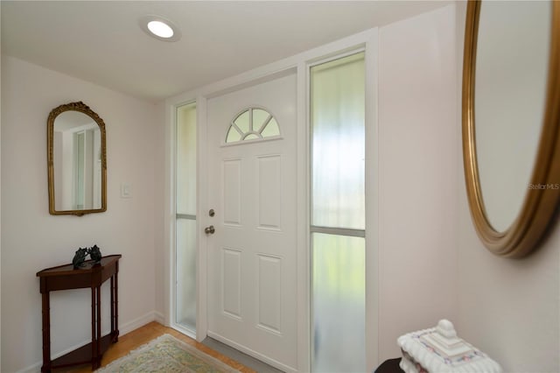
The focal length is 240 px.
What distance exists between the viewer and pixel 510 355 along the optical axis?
70 cm

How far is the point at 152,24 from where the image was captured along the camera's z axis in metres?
1.31

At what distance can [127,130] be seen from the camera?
2307 mm

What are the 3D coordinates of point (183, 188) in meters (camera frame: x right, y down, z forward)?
(-0.94, 0.02, 2.35)

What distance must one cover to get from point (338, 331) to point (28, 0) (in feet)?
7.89

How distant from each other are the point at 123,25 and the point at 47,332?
203 cm

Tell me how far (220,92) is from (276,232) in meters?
1.25

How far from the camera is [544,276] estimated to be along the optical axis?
57 cm

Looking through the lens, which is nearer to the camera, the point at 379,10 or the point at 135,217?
the point at 379,10

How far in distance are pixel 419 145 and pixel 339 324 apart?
46.1 inches

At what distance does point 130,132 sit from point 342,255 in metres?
2.21

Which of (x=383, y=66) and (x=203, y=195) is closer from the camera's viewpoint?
(x=383, y=66)

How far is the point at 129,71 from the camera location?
1839mm

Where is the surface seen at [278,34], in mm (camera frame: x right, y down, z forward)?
(-8, -886, 1415)

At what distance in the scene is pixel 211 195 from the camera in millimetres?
2129

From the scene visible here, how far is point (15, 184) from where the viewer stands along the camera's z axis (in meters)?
1.65

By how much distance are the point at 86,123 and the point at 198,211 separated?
116cm

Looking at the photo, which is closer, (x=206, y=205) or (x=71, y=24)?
(x=71, y=24)

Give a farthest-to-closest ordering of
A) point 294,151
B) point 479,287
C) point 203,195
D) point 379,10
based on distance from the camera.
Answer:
point 203,195, point 294,151, point 379,10, point 479,287

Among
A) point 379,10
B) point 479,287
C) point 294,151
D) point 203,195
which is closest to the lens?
point 479,287

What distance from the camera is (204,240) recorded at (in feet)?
6.98

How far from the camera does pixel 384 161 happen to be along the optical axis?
133 centimetres

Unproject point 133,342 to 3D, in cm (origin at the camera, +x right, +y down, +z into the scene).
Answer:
(-126, 134, 208)
